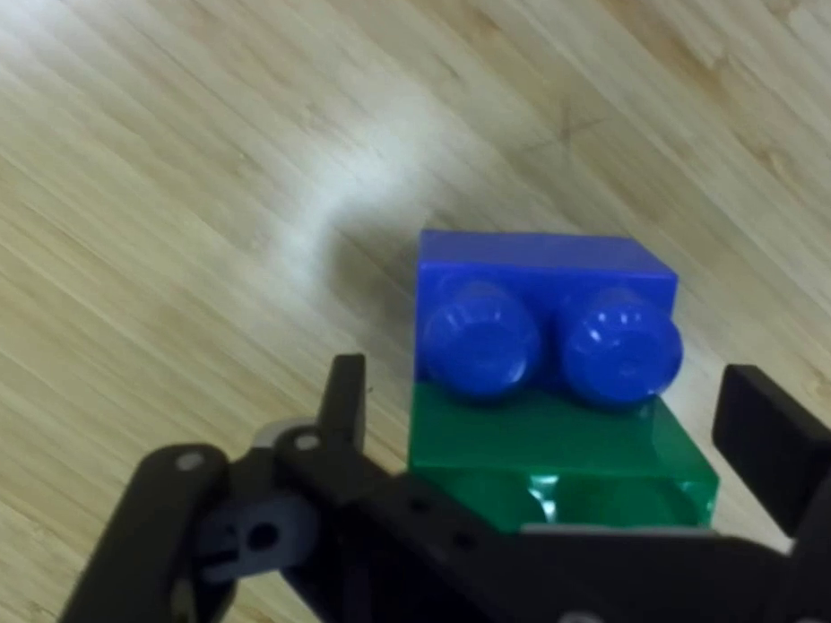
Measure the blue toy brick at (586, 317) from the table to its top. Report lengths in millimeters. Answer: It's 63 mm tall.
